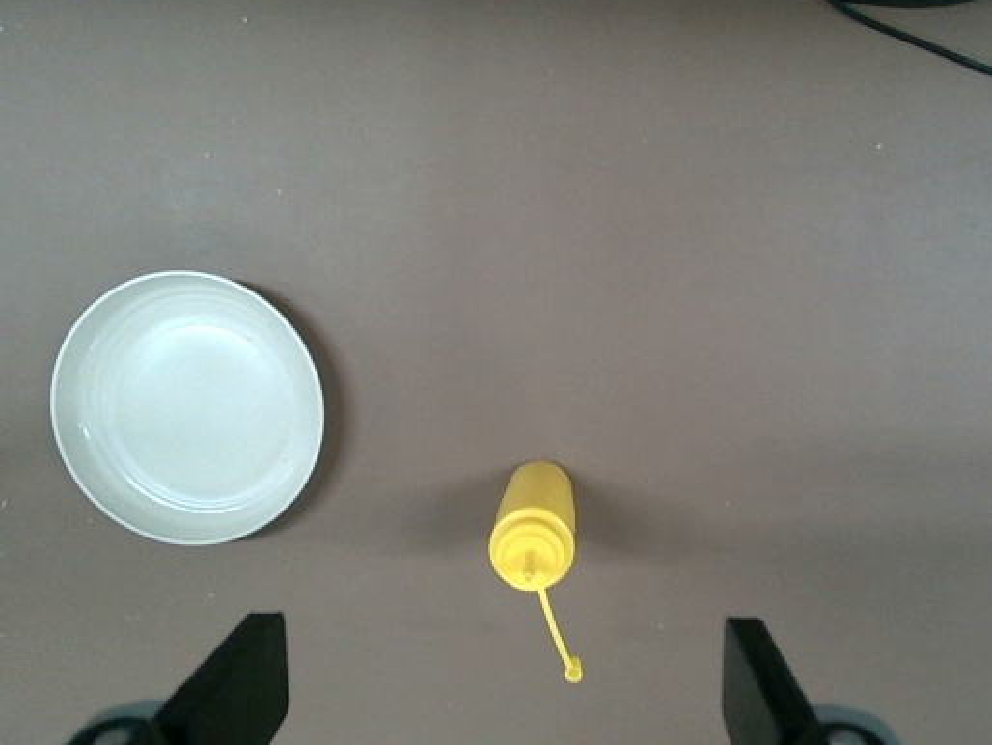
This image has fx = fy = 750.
Input: Distance between end-effector fingertips and the yellow squeeze bottle at pixel <531, 547> in millimeters?
Output: around 252 mm
